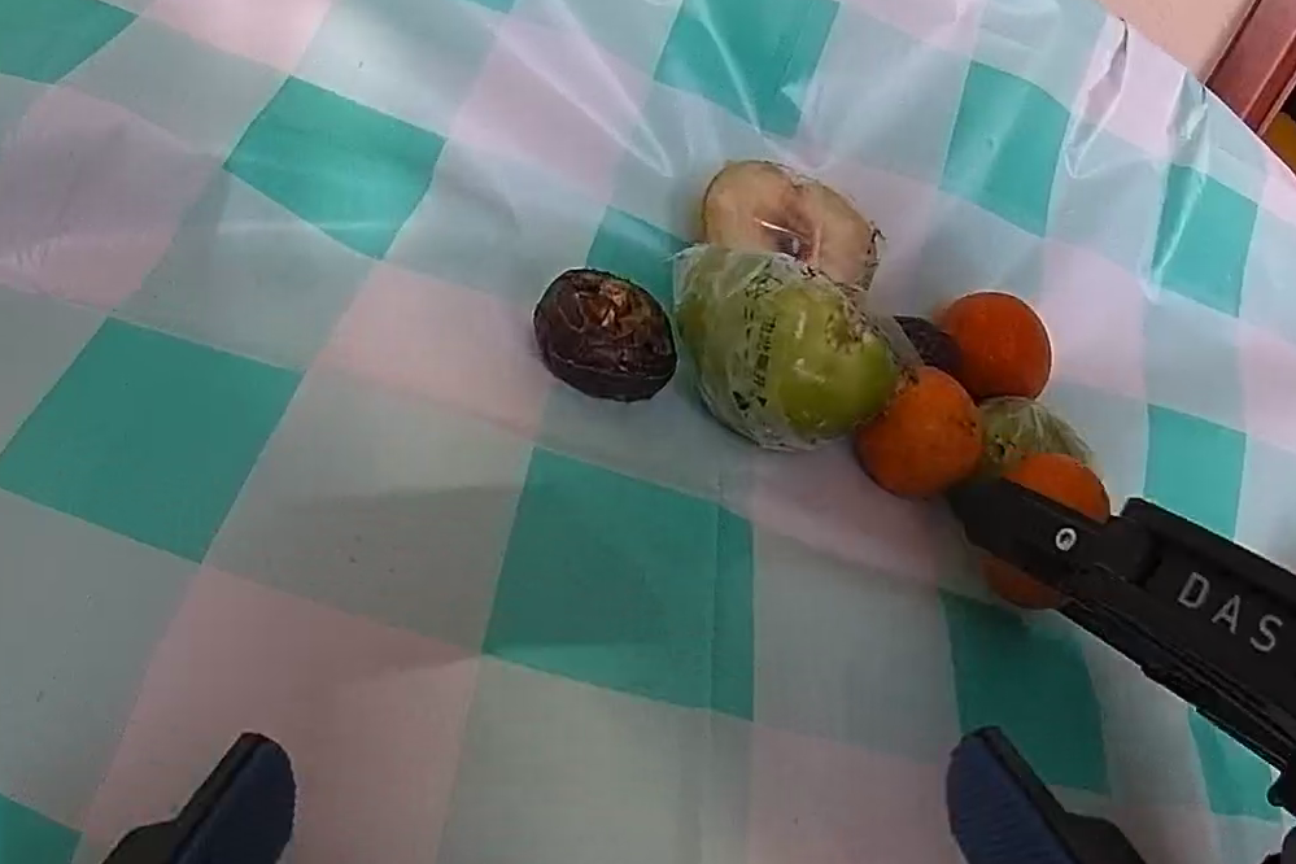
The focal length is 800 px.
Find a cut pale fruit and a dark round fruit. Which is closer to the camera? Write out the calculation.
Cut pale fruit: pixel (759, 205), depth: about 24.5 cm
Dark round fruit: pixel (601, 328), depth: about 19.9 cm
Compare the depths: 19.9 < 24.5
Closer: dark round fruit
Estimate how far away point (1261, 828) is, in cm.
19.6
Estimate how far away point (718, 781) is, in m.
0.15
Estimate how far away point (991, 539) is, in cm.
18.6
